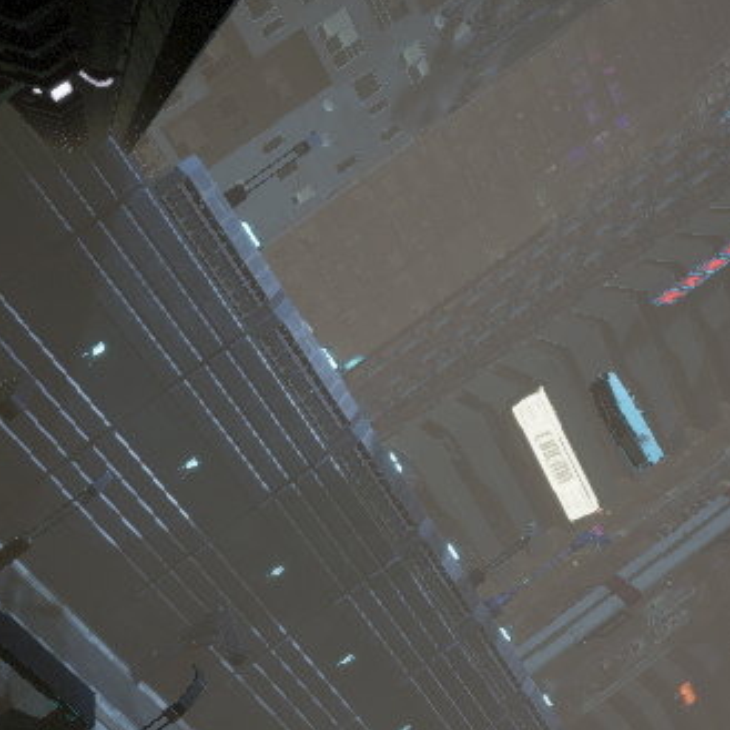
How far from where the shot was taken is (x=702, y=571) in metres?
53.8

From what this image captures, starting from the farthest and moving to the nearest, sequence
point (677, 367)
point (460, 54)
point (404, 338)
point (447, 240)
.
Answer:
1. point (447, 240)
2. point (404, 338)
3. point (677, 367)
4. point (460, 54)

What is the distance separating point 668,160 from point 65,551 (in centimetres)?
5098

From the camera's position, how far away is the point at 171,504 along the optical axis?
87.4 feet

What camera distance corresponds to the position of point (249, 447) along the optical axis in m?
27.3

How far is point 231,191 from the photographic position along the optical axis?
2797 centimetres

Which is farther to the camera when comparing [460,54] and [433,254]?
[433,254]

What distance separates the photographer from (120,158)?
23.8m

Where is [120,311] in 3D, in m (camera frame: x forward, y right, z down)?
(24.70, -8.58, -1.72)

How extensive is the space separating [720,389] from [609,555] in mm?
15855

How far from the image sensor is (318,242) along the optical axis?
65523 mm

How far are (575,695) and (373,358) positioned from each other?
29699mm

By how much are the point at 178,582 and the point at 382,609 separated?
9375 mm

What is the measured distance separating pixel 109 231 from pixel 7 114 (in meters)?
4.39

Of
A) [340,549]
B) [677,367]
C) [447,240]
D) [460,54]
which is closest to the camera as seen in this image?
[340,549]

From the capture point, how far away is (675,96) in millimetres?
76784

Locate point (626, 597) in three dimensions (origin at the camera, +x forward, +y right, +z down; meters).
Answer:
(39.79, 14.72, 13.40)

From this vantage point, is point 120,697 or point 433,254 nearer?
point 120,697

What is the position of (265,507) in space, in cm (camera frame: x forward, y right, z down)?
(2801, -412, 586)

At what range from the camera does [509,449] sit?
154ft

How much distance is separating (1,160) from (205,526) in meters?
14.6

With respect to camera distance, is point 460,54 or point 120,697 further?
point 460,54

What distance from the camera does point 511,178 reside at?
70984 millimetres
